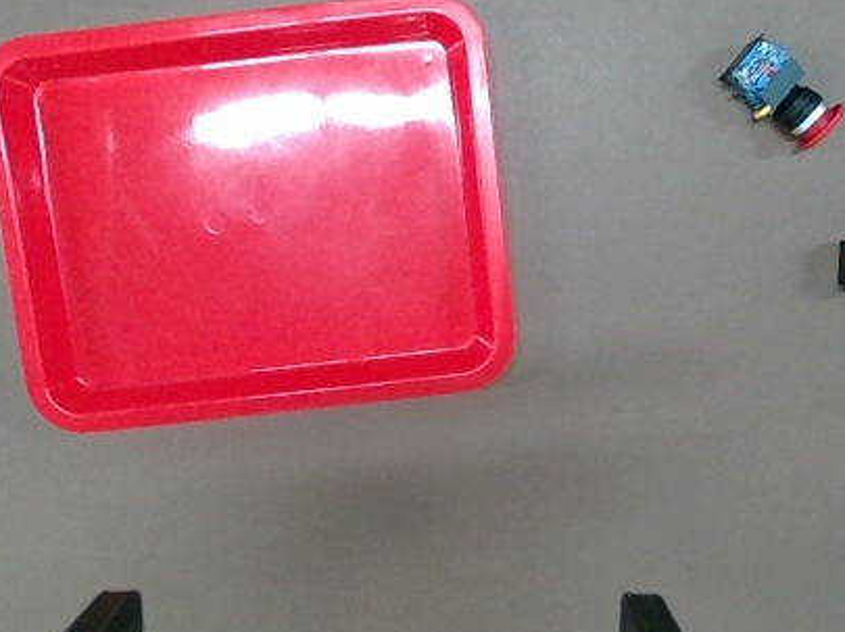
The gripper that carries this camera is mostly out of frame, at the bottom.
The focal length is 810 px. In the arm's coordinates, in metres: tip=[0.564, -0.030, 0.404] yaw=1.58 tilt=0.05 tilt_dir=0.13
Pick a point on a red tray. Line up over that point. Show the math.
Red tray: at (249, 203)
Going straight down, the gripper lands at: (416, 312)
Gap right in the image ≈ -0.114 m
Gap up in the image ≈ 0.078 m
Image right, in the arm's axes = (cos(yaw), sin(yaw)) = (cos(1.58), sin(1.58)) = (-0.009, 1.000)
Image up, in the arm's axes = (-sin(yaw), cos(yaw)) = (-1.000, -0.009)
Move = gap right * image right + gap up * image up = -0.114 * (-0.009, 1.000) + 0.078 * (-1.000, -0.009) = (-0.077, -0.115) m
Goal = tip + move = (0.564, -0.030) + (-0.077, -0.115) = (0.487, -0.145) m
Length of the move = sqrt((-0.077)^2 + (-0.115)^2) = 0.138 m
Already lined up (within 0.02 m)? 0.138 >= 0.02, so no
